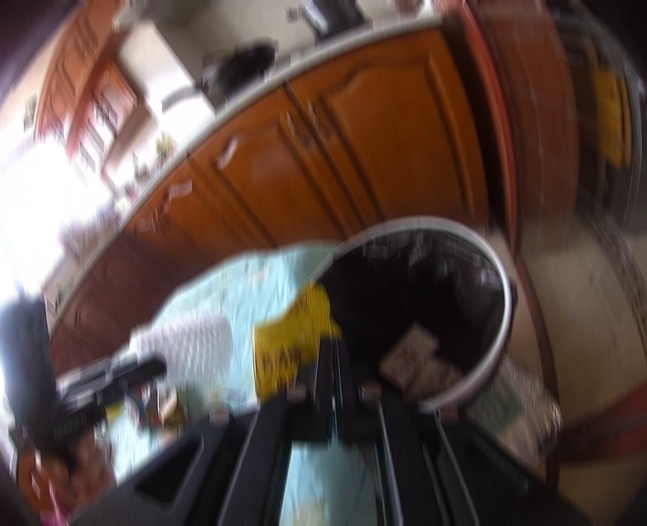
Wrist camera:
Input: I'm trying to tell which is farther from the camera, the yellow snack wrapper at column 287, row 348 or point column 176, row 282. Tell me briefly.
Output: It would be point column 176, row 282.
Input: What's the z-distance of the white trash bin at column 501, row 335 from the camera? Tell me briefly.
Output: It's about 13.9 centimetres away.
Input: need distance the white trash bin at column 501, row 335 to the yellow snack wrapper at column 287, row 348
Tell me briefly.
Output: Looks like 14.2 centimetres.
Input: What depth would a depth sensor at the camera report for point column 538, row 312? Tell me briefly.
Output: I'd estimate 49.6 centimetres.
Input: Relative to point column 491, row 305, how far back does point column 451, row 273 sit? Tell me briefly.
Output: Roughly 5.6 centimetres farther from the camera.
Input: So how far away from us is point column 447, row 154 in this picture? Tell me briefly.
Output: Depth: 61.3 centimetres.
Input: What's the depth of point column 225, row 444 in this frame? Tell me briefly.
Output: About 5.6 centimetres from the camera.
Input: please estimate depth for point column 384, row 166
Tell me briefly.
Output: It's roughly 69.3 centimetres from the lens.
